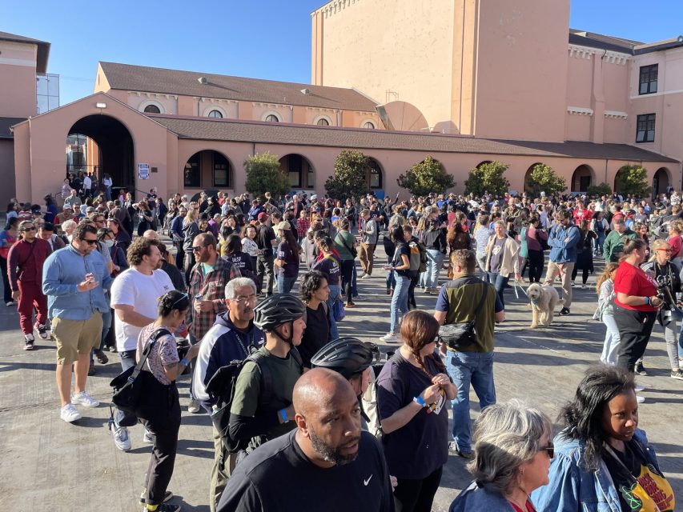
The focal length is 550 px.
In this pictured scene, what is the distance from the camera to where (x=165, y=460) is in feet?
12.8

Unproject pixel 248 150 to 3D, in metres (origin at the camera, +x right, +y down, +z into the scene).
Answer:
(-4.97, -5.68, 29.38)

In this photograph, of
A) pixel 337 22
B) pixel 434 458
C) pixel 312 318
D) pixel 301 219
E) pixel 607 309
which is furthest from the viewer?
pixel 337 22

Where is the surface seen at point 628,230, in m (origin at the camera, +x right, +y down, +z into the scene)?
(5.52, -0.50, 10.57)

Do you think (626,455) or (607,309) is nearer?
(626,455)

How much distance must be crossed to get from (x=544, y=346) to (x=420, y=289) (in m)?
4.29

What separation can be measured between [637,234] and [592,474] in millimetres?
9038

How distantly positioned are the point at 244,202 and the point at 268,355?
53.7ft

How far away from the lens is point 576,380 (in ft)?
23.2

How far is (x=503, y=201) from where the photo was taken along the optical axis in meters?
29.0

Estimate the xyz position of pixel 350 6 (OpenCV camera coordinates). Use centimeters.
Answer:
(73, -2068, 4534)

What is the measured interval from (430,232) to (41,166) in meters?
20.0

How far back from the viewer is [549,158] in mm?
37562

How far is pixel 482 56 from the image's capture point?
36875 millimetres

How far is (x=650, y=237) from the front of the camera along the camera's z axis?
1978 cm

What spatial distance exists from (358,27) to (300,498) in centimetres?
4693

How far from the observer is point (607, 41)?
47.2 meters

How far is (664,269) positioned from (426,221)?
618cm

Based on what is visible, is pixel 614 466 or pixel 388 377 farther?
pixel 388 377

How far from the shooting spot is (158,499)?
12.8ft

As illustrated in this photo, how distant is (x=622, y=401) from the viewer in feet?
9.04

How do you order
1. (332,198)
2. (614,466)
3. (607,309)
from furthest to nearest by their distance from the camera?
(332,198), (607,309), (614,466)

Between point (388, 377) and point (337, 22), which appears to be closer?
point (388, 377)
